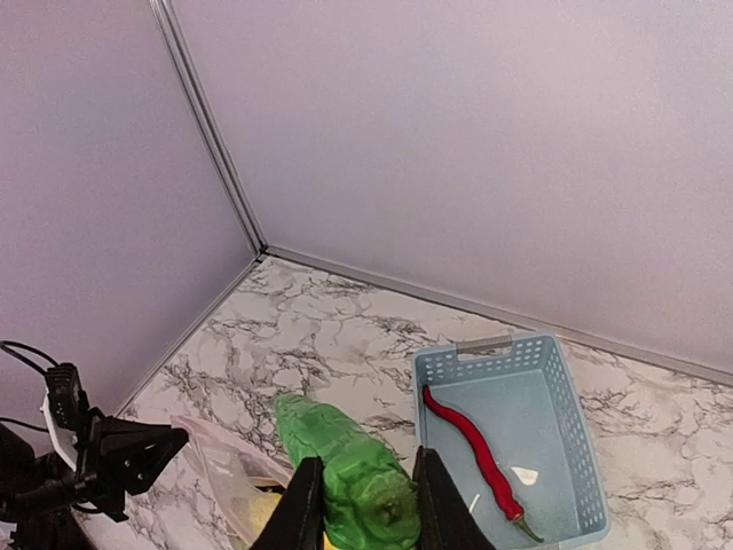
| depth difference (the point at (333, 367) farther than the point at (449, 75)) | 20 centimeters |
| depth to the point at (94, 378) | 67 centimeters |
| the point at (228, 435) camera distance | 31 centimeters |
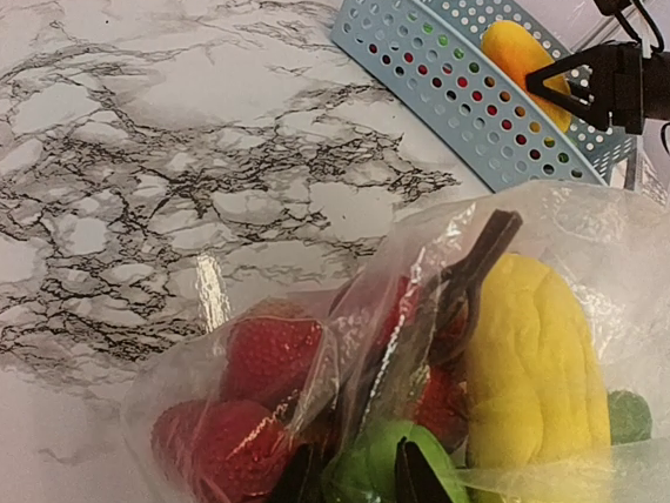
| depth difference (the point at (71, 428) farther than the point at (374, 476)) | 6 centimeters |
| depth to the point at (93, 500) | 13 centimeters |
| the point at (283, 328) camera distance | 12 centimeters |
